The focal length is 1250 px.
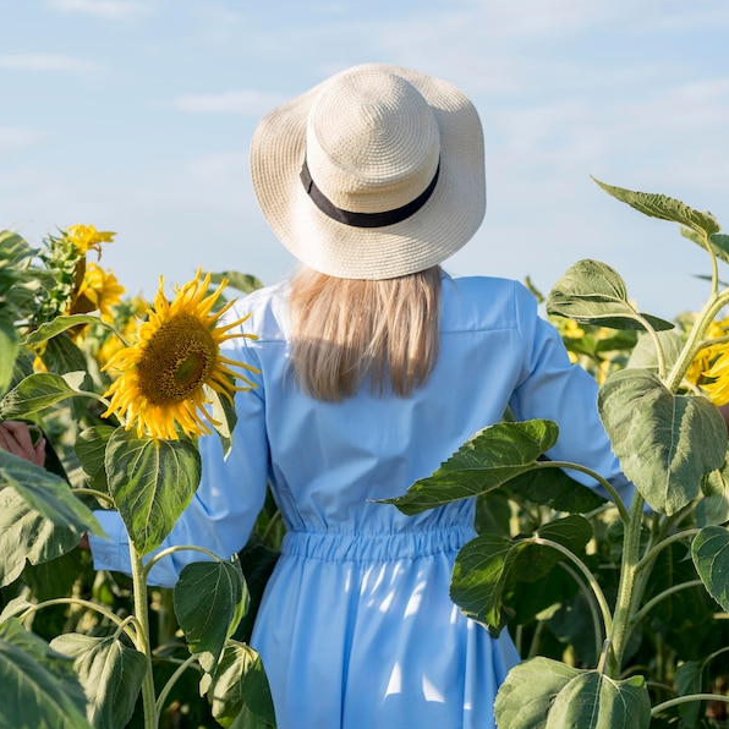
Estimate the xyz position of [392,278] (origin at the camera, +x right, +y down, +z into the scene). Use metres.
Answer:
(0.04, -0.13, 1.89)

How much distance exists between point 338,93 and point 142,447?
2.13 feet

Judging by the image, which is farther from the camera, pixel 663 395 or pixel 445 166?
pixel 445 166

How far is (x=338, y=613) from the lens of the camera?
1956 mm

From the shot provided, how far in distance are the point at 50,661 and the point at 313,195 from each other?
3.03 ft

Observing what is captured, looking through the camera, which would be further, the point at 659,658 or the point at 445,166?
the point at 659,658

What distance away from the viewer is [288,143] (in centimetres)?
203

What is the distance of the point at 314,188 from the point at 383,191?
13 centimetres

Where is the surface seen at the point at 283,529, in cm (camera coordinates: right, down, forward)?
(-18, 37, 282)

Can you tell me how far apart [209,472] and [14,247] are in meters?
0.71

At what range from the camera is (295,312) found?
75.1 inches

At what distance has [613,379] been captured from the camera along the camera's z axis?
5.41 ft

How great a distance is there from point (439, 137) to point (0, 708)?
1191mm

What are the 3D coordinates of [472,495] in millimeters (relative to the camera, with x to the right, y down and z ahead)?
(155, 188, 1789)

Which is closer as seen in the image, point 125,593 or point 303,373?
point 303,373

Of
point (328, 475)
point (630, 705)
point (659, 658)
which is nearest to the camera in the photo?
point (630, 705)

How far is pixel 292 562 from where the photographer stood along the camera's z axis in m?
2.03

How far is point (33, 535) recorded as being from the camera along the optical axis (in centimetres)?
166

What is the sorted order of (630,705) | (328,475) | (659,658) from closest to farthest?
1. (630,705)
2. (328,475)
3. (659,658)

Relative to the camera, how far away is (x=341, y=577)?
1970 millimetres

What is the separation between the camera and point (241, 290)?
313 cm

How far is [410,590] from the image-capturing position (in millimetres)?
1956

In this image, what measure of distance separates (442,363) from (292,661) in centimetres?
52
